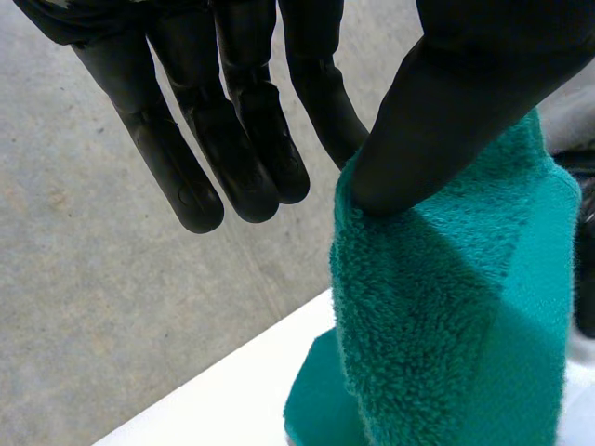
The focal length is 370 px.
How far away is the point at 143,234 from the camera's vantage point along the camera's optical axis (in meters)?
0.67

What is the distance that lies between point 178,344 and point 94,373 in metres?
0.15

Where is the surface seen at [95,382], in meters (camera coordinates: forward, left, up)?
(0.637, 0.358, -0.276)

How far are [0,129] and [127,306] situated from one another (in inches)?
14.02

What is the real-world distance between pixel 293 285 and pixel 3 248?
520mm

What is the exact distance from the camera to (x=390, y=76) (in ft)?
3.01

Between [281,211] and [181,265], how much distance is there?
0.23 m

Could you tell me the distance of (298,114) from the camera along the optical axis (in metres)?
0.80

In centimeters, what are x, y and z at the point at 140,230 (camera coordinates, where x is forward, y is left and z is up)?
(66.9, 29.0, -0.9)

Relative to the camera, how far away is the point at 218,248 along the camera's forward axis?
28.63 inches

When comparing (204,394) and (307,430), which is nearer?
(307,430)

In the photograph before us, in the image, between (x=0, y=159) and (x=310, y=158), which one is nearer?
(x=0, y=159)

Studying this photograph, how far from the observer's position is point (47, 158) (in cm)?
61.2

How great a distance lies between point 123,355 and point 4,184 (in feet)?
1.15

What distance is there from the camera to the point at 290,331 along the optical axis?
71.0 centimetres

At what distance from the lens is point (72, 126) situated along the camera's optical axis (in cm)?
62.7

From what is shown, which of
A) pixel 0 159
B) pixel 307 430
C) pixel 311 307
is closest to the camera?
pixel 307 430

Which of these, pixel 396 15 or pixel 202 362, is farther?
pixel 396 15

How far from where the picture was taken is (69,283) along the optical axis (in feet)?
2.04

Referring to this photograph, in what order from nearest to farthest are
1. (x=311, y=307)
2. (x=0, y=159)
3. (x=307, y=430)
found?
(x=307, y=430) < (x=0, y=159) < (x=311, y=307)

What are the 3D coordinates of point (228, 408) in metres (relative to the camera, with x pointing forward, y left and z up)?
(0.546, 0.106, -0.275)

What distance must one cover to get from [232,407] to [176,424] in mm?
106

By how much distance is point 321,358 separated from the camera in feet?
1.61
